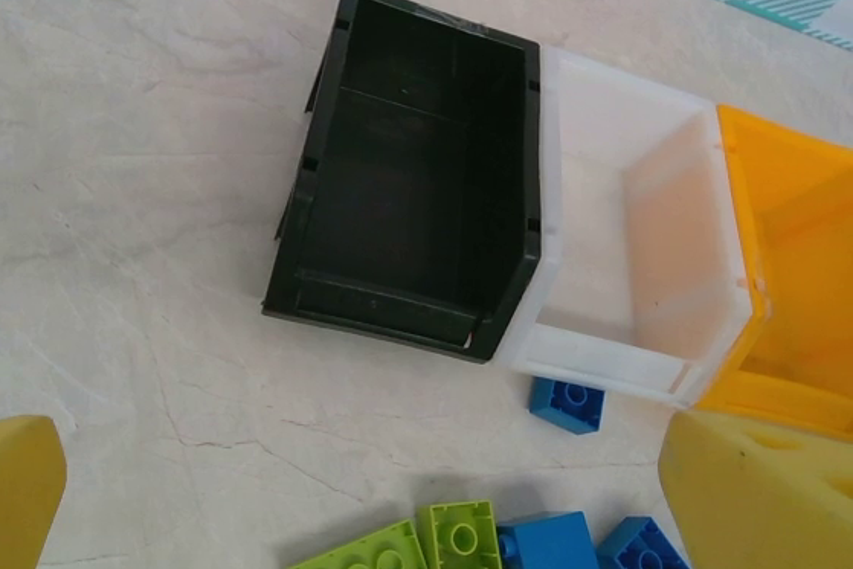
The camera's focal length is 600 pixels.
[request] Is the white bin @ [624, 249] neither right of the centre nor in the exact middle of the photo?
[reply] no
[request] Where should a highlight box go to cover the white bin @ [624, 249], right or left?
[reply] right
